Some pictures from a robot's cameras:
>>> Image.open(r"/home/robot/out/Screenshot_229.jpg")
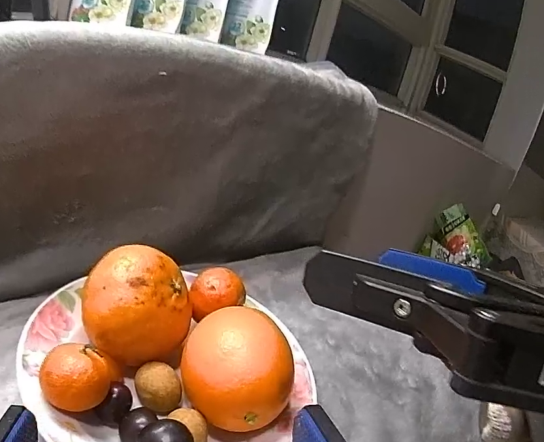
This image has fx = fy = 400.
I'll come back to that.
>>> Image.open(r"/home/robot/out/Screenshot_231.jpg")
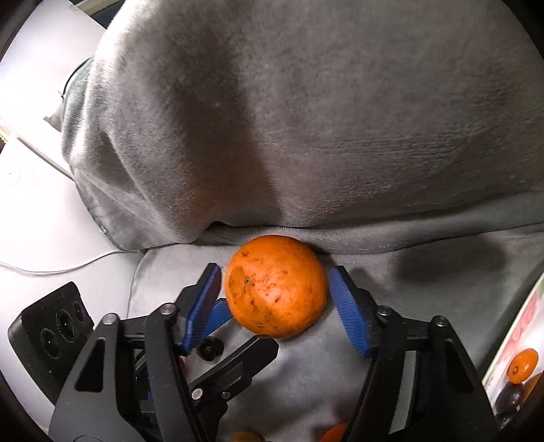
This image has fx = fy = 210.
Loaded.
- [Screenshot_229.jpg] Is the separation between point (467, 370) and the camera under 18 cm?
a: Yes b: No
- a
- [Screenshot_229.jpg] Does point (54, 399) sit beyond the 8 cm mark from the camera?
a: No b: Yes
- b
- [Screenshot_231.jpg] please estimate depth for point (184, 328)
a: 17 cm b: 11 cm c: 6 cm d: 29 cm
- c
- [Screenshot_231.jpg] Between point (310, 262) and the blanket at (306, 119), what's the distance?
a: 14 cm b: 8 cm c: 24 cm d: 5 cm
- b
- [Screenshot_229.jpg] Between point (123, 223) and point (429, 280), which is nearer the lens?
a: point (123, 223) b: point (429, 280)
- b
